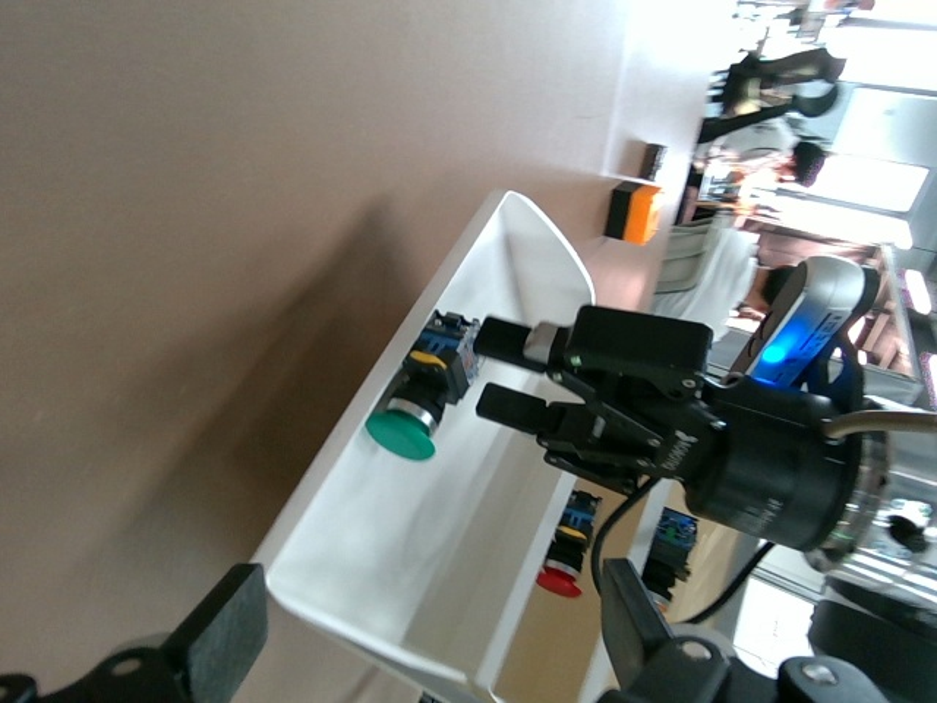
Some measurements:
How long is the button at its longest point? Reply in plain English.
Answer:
Looks like 8.4 centimetres.
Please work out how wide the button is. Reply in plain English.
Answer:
Something like 3.7 centimetres.
